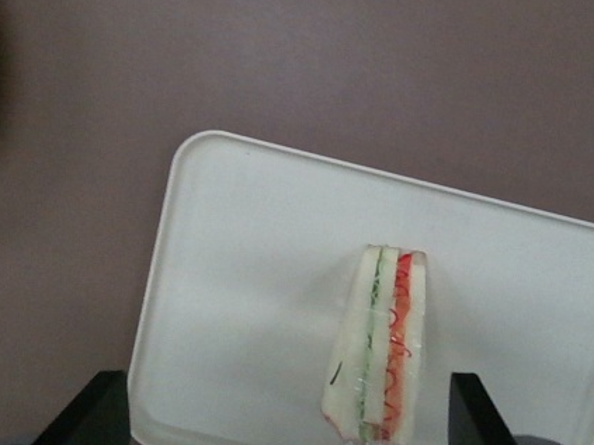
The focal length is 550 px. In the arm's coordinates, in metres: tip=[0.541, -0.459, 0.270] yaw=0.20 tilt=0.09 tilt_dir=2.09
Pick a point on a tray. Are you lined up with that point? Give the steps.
Tray: pixel (537, 292)
Spot straight below the gripper: (326, 243)
Error right in the picture: about 0.166 m
Error up in the picture: about -0.041 m
Picture right, in the arm's axes = (cos(yaw), sin(yaw)) = (cos(0.20), sin(0.20)) = (0.980, 0.199)
Picture up, in the arm's axes = (-sin(yaw), cos(yaw)) = (-0.199, 0.980)
Move = error right * picture right + error up * picture up = 0.166 * (0.980, 0.199) + (-0.041) * (-0.199, 0.980) = (0.171, -0.007) m
Target = tip + move = (0.541, -0.459) + (0.171, -0.007) = (0.712, -0.466) m
Length of the move = sqrt(0.171^2 + (-0.007)^2) = 0.171 m
Lined up (within 0.02 m)? 0.171 >= 0.02, so no
